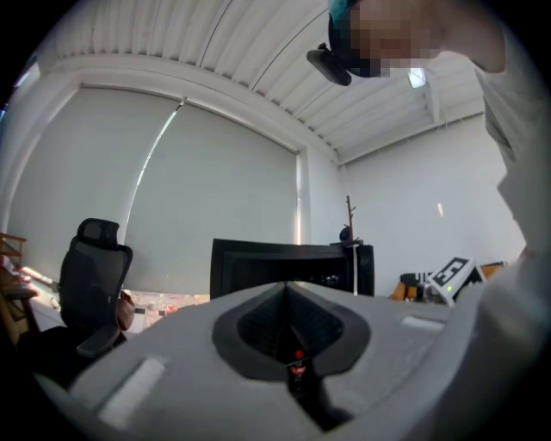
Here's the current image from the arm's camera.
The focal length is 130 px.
Operator: Which of pixel 190,260 or pixel 391,270 is the shorter distance from the camera?
Robot: pixel 190,260
Operator: Which of pixel 298,174 or pixel 270,115 is the shorter distance from the camera?
Robot: pixel 270,115
Operator: Which of pixel 377,158 or pixel 270,228 is the shorter distance from the camera?
Robot: pixel 270,228
Operator: How far does the camera sit from pixel 309,153, in meters?
Robot: about 1.80 metres
